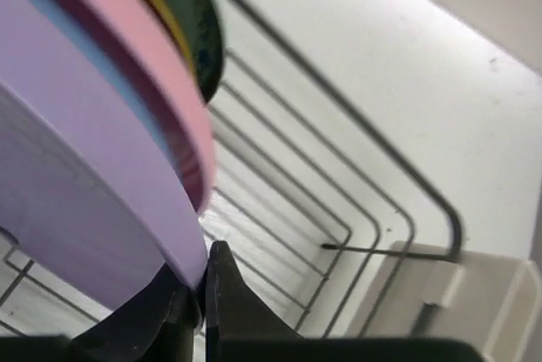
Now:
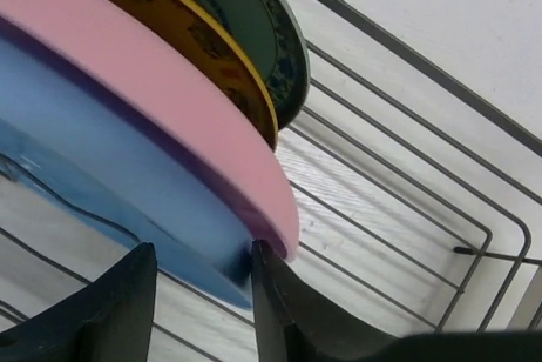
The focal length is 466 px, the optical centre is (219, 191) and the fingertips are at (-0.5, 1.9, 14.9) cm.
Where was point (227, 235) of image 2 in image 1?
[162, 162]
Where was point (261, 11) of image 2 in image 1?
[189, 4]
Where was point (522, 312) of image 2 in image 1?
[371, 291]
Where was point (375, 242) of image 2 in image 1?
[262, 235]
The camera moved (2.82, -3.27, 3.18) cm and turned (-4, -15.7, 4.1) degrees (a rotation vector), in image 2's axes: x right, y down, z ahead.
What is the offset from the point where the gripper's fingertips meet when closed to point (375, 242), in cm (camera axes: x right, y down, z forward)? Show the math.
In image 1: (262, 235)
Lens distortion: small
With the camera's turn undone = (262, 235) rotated by (4, 15.7, -4.1) degrees = (399, 196)
Shift in y = 196 - 242 = -46 px
Pixels from centre = 196 - 191 = 5 px
Depth = (focal length * move down - pixels from centre * move ahead) / shift = (466 * (-3.27) - 5 * 3.18) / (-46) = (-1523.82 - 15.9) / (-46) = -1539.72 / (-46) = 33.5 cm
Right of the camera = (x - centre x) * depth / focal length = (375 - 219) * 33.5 / 466 = 11.2 cm
Down from the camera = (y - centre y) * depth / focal length = (242 - 191) * 33.5 / 466 = 3.7 cm
From the fingertips = (right, down, depth) - fingertips = (11.2, 3.7, 33.5) - (-0.5, 1.9, 14.9) = (11.7, 1.8, 18.6) cm
Between the fingers? no
